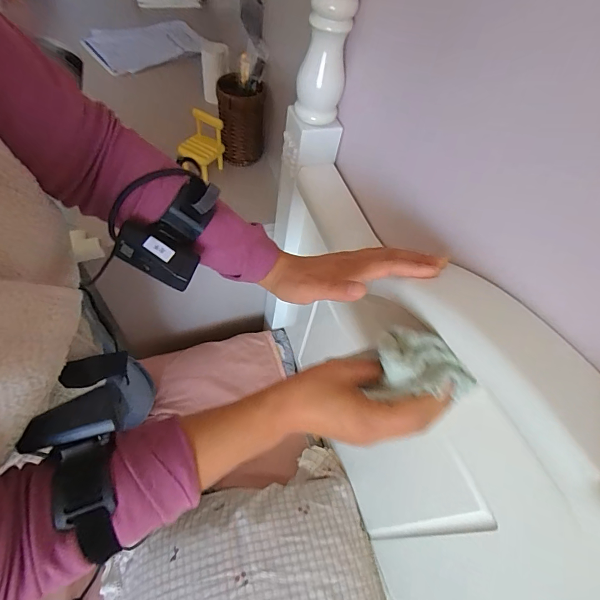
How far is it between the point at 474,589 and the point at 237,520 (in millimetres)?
370

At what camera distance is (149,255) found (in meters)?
0.31

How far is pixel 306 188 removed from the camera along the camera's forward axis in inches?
22.26

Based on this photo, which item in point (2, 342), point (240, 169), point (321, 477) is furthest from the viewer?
point (240, 169)

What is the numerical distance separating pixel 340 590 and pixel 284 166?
0.66 metres

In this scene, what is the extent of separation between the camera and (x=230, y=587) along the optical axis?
0.57m

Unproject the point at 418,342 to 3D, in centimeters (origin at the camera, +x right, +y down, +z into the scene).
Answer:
(9.4, 3.3, 30.0)

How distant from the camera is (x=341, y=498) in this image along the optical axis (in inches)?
26.10

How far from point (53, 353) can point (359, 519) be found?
607mm

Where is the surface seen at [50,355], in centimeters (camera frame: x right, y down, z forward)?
(-16.4, 3.6, 23.9)

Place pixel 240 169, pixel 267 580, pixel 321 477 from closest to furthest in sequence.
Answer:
pixel 267 580 < pixel 321 477 < pixel 240 169

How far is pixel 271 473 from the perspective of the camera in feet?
2.48

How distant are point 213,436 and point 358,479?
1.679ft

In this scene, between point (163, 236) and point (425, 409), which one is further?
point (163, 236)

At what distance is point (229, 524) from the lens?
62.2cm

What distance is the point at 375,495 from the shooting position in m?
0.68

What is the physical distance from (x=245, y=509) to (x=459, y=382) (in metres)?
0.51

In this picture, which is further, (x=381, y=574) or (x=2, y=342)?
(x=381, y=574)

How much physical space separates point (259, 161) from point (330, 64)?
1.302ft

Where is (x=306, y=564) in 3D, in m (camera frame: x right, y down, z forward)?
(0.010, 0.413, 0.590)

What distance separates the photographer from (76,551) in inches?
9.18

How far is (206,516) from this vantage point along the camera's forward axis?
64.0 centimetres

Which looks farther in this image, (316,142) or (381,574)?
(381,574)
